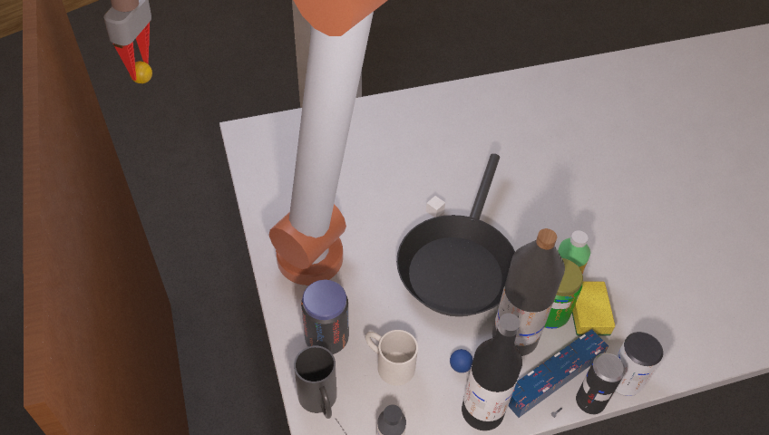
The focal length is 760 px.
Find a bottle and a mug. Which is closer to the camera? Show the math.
Bottle: at (492, 377), depth ≈ 116.6 cm
Mug: at (395, 352), depth ≈ 139.9 cm
Comparison: 116.6 < 139.9
Closer to the camera: bottle
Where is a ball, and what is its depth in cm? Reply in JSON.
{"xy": [461, 361], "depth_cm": 135.1}
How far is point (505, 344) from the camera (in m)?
1.124
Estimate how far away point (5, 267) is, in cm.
234.4
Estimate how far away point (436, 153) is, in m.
1.726
